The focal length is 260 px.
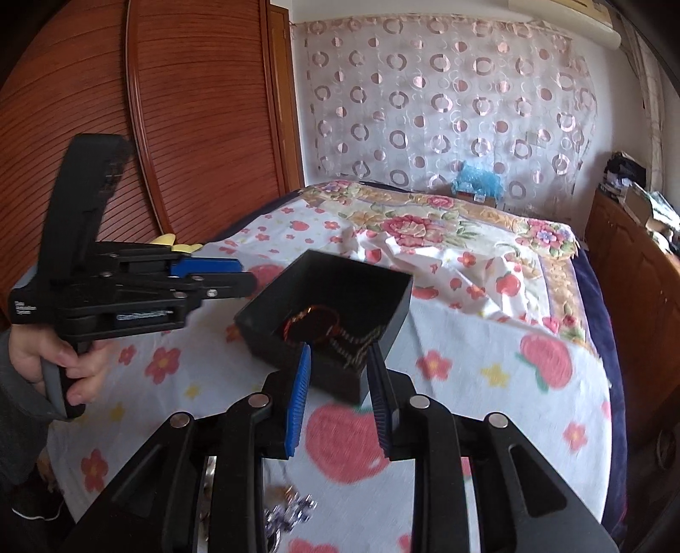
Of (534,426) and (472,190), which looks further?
(472,190)

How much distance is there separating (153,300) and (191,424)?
71 mm

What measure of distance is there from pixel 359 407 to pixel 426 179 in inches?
76.66

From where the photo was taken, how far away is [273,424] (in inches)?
2.65

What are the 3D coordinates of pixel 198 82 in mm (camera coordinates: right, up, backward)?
(-529, 771, -649)

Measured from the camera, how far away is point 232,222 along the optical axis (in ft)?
3.516

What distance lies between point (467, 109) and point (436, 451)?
6.512 feet

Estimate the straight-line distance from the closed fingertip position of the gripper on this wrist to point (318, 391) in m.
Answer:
0.109

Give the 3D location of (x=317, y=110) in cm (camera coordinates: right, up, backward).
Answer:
(-17.3, 144.8, -179.9)

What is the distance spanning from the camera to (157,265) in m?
0.166

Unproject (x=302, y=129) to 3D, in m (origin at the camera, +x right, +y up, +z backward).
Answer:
(-0.311, 1.362, -1.961)

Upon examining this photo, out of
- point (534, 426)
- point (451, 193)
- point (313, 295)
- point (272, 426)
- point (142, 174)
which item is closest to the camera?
point (272, 426)

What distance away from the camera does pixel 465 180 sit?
162.0 cm

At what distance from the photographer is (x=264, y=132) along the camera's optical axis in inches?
41.90

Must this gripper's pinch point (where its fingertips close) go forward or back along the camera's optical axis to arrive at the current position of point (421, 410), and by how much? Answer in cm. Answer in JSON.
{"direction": "back", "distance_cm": 5.8}

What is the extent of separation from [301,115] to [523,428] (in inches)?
94.01

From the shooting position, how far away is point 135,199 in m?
0.655

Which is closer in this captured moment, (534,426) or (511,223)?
(534,426)

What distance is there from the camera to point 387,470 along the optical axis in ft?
0.523

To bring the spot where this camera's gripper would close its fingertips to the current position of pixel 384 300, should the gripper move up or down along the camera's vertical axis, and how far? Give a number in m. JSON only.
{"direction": "up", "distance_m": 0.023}

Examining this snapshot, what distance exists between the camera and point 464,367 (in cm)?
22.3

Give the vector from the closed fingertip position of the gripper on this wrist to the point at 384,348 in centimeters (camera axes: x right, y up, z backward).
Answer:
(3.8, -1.6, -9.0)

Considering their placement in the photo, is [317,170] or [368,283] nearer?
[368,283]

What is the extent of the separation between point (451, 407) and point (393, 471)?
7.5cm

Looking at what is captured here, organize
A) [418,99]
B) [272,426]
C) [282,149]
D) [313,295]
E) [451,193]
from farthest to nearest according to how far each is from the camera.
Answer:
[451,193]
[418,99]
[282,149]
[313,295]
[272,426]

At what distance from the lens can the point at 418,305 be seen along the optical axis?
0.293m

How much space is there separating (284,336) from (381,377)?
0.189 metres
